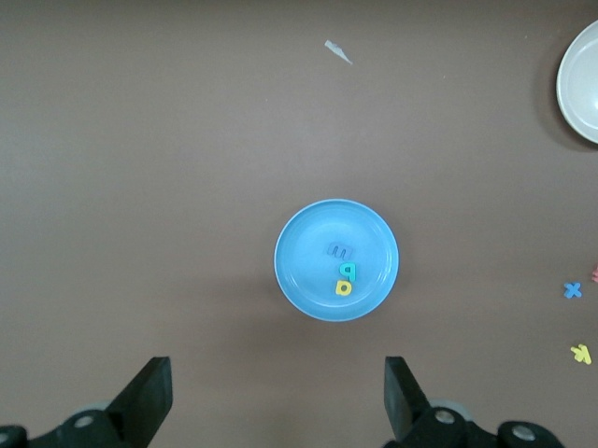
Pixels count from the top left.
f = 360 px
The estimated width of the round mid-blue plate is twenty centimetres.
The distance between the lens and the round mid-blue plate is fifty-nine centimetres.
